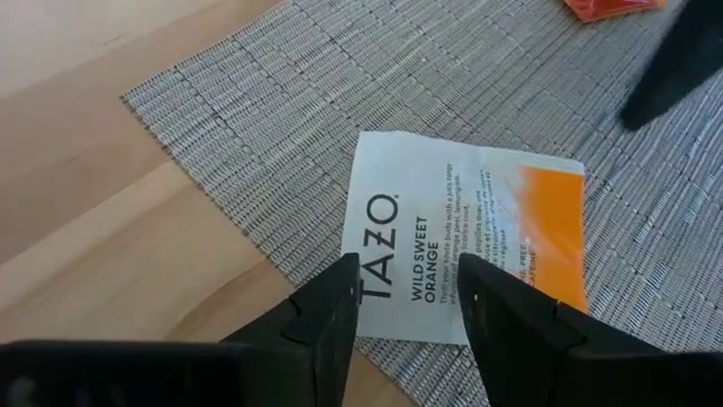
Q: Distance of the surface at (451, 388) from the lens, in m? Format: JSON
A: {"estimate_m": 0.112}
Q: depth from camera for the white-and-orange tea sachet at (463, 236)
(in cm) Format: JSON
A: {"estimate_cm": 12.6}
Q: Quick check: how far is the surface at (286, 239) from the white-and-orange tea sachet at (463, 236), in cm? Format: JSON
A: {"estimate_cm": 6.0}
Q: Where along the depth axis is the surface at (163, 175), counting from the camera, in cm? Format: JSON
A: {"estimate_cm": 11.9}
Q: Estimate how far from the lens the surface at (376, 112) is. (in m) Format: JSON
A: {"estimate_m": 0.146}
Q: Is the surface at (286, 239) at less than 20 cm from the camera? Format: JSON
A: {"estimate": true}
